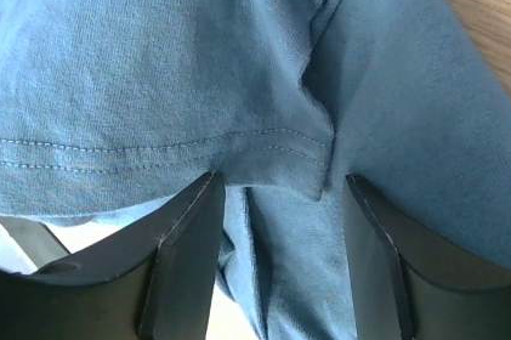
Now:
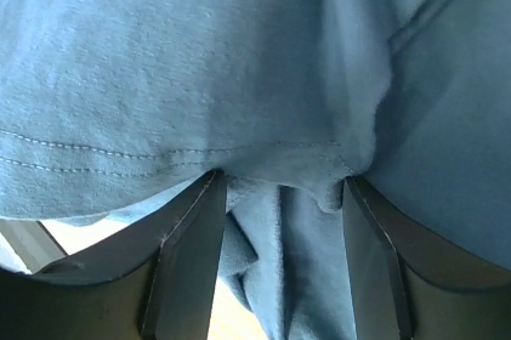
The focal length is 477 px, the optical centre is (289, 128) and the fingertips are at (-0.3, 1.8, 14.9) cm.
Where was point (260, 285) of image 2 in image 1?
[238, 274]
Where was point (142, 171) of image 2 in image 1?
[99, 166]
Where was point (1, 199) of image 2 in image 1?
out of view
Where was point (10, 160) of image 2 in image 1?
out of view
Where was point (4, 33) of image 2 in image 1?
out of view
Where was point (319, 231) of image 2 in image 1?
[287, 216]
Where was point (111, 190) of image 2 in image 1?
[72, 186]
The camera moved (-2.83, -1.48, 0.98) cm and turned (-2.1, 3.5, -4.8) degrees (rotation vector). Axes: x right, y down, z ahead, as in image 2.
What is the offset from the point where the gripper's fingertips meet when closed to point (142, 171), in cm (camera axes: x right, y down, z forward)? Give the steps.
Same point in image 1: (99, 166)
Lens distortion: small
Without the rotation = (99, 166) rotated by (2.1, -3.5, 4.8) degrees = (63, 132)
Disparity in x = 63 − 142 = -79 px
Pixels from centre = 63 − 289 = -226 px
Depth = (focal length × move right − pixels from centre × move ahead) / disparity = (477 × (-2.83) − (-226) × 0.98) / (-79) = (-1349.91 − (-221.48)) / (-79) = -1128.43 / (-79) = 14.3 cm
Right of the camera = (x − centre x) × depth / focal length = (142 − 289) × 14.3 / 477 = -4.4 cm
Down from the camera = (y − centre y) × depth / focal length = (171 − 128) × 14.3 / 477 = 1.3 cm
Offset = (right, down, depth) − fingertips = (-4.4, 1.3, 14.3) − (-0.3, 1.8, 14.9) = (-4.1, -0.5, -0.6) cm
Between the fingers? maybe
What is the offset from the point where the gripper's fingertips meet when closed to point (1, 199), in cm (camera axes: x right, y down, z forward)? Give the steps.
Same point in image 1: out of view, so can't triangulate
Depth ≈ 13.7 cm
Right of the camera = (x − centre x) × depth / focal length = (1 − 289) × 13.7 / 477 = -8.3 cm
Down from the camera = (y − centre y) × depth / focal length = (199 − 128) × 13.7 / 477 = 2.0 cm
Offset = (right, down, depth) − fingertips = (-8.3, 2.0, 13.7) − (-0.3, 1.8, 14.9) = (-8.0, 0.2, -1.2) cm
Between the fingers? no
